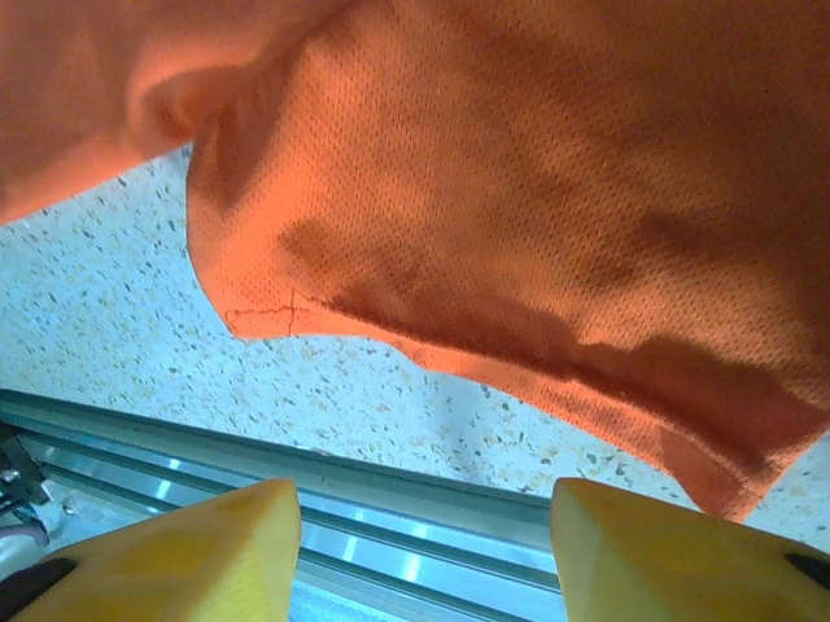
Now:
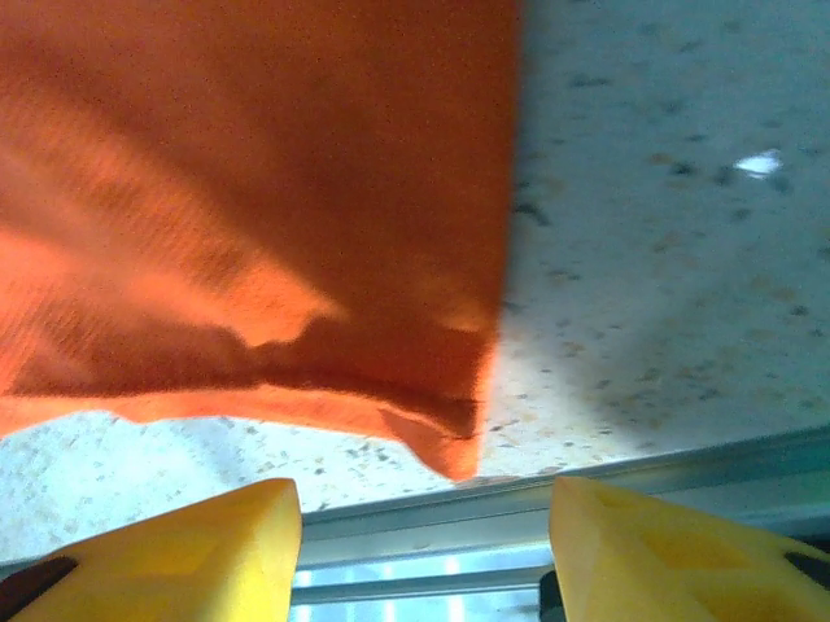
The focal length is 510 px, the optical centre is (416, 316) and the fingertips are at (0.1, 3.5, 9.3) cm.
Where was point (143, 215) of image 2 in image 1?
[564, 210]
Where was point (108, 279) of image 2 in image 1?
[475, 243]
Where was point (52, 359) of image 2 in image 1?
[378, 289]
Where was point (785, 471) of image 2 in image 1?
out of view
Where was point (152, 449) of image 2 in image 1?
[390, 386]
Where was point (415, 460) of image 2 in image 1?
[665, 489]
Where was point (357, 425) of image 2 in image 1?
[630, 442]
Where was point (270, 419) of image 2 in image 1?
[539, 404]
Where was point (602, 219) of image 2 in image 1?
out of view
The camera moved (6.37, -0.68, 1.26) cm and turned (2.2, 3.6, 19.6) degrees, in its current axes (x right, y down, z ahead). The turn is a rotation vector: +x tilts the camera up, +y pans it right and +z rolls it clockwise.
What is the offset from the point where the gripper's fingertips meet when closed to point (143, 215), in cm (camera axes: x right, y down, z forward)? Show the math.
Match in image 1: (564, 210)
Lens distortion: small
Without the rotation = (564, 210) rotated by (-2.2, -3.6, -19.6) degrees = (490, 194)
Disparity in x = 490 − 143 = 347 px
Pixels from centre = 490 − 416 = 74 px
Depth = (focal length × move right − pixels from centre × move ahead) / disparity = (510 × 6.37 − 74 × 1.26) / 347 = (3248.7 − 93.24) / 347 = 3155.46 / 347 = 9.1 cm
Right of the camera = (x − centre x) × depth / focal length = (143 − 416) × 9.1 / 510 = -4.9 cm
Down from the camera = (y − centre y) × depth / focal length = (215 − 316) × 9.1 / 510 = -1.8 cm
Offset = (right, down, depth) − fingertips = (-4.9, -1.8, 9.1) − (0.1, 3.5, 9.3) = (-5.0, -5.3, -0.2) cm
Between the fingers? no
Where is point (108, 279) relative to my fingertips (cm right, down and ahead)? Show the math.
Match in image 1: (475, 243)
Lens distortion: small
Without the rotation = (475, 243) rotated by (-2.2, -3.6, -19.6) degrees = (419, 253)
Disparity in x = 419 − 108 = 311 px
Pixels from centre = 419 − 416 = 3 px
Depth = (focal length × move right − pixels from centre × move ahead) / disparity = (510 × 6.37 − 3 × 1.26) / 311 = (3248.7 − 3.78) / 311 = 3244.92 / 311 = 10.4 cm
Right of the camera = (x − centre x) × depth / focal length = (108 − 416) × 10.4 / 510 = -6.3 cm
Down from the camera = (y − centre y) × depth / focal length = (279 − 316) × 10.4 / 510 = -0.8 cm
Offset = (right, down, depth) − fingertips = (-6.3, -0.8, 10.4) − (0.1, 3.5, 9.3) = (-6.4, -4.3, 1.1) cm
Between the fingers? no
